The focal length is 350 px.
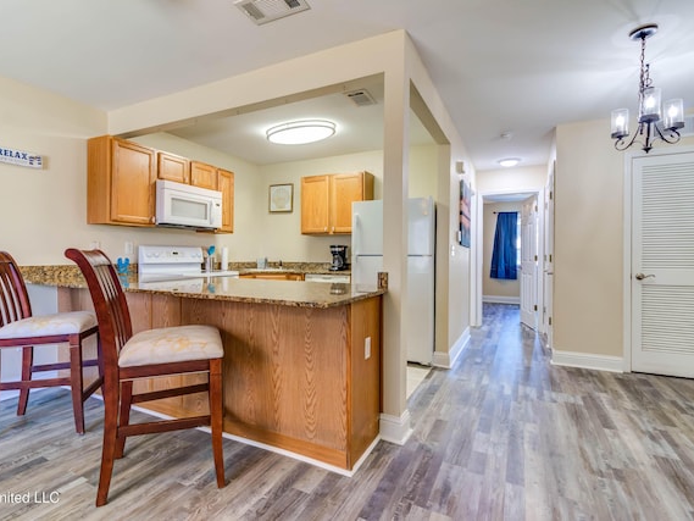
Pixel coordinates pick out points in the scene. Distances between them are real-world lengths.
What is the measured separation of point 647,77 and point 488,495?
9.83 ft

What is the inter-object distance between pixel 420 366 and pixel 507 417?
118 centimetres

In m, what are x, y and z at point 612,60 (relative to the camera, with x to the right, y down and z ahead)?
(1.82, -1.37, 2.40)

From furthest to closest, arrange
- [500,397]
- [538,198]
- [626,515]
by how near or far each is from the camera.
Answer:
[538,198] > [500,397] > [626,515]

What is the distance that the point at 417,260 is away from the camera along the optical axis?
359 cm

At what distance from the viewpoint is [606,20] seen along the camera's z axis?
1.98m

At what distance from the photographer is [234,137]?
4.07 m

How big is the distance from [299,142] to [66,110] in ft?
6.73

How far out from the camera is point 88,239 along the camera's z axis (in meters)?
3.20

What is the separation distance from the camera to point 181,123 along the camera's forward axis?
3017 mm

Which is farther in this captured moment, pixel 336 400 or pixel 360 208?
pixel 360 208

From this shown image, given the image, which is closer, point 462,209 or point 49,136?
point 49,136

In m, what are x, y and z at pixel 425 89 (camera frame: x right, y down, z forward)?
(0.56, -1.22, 2.50)

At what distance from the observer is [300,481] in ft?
5.54

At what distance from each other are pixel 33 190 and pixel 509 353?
4.85 meters

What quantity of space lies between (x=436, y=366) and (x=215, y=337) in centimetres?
245

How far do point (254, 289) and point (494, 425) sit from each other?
1.78 meters

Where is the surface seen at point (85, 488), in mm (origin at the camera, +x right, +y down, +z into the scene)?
(-1215, 1062, 1609)

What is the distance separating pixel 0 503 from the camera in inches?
59.4

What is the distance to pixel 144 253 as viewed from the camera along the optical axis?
364 cm

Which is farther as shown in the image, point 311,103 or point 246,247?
point 246,247

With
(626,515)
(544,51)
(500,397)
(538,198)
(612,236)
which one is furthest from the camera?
(538,198)

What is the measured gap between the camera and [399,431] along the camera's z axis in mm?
2083
